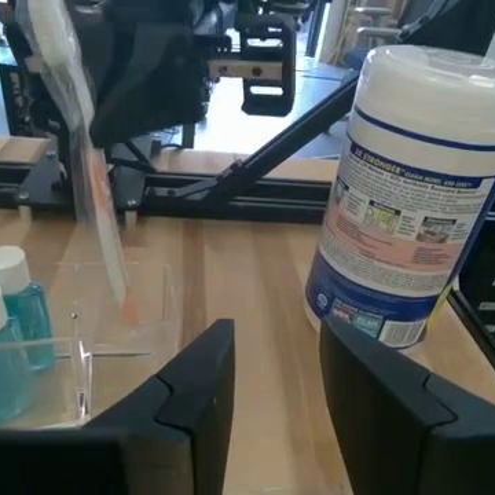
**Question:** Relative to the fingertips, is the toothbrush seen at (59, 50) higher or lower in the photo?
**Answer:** higher

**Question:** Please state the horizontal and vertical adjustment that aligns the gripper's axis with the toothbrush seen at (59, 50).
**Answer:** left by 9.1 centimetres, then up by 7.3 centimetres

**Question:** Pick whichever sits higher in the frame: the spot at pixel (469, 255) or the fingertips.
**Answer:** the spot at pixel (469, 255)

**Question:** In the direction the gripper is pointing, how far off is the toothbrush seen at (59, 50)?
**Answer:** about 11.9 centimetres

